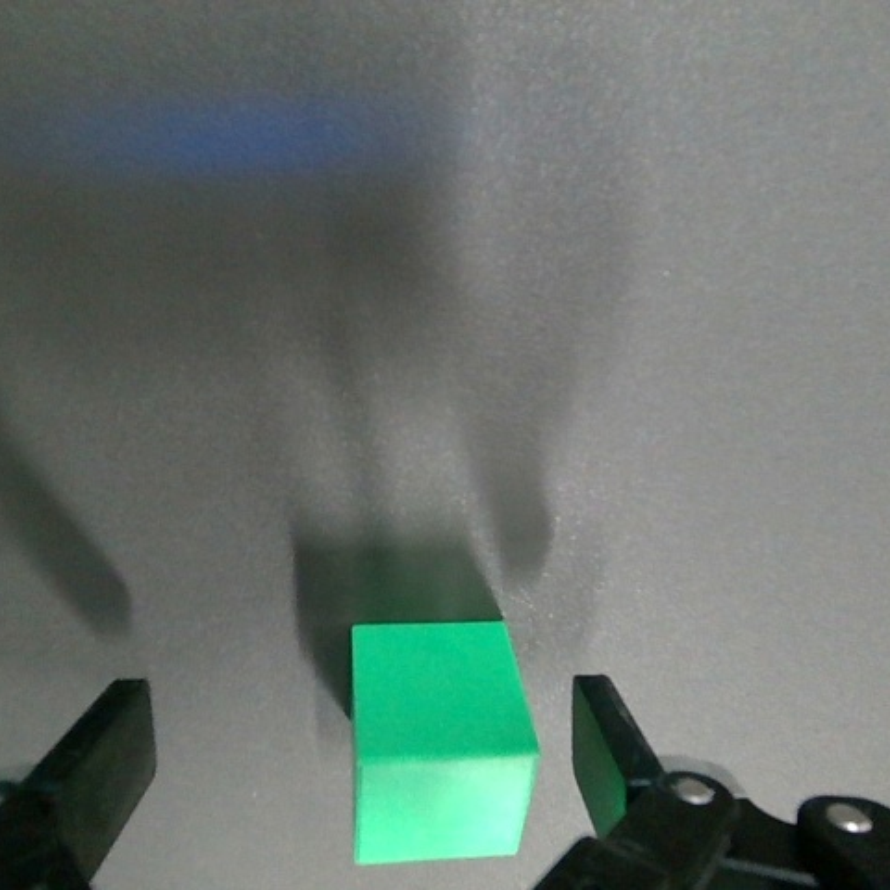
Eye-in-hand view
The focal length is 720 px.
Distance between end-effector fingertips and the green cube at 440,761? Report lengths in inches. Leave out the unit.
1.4
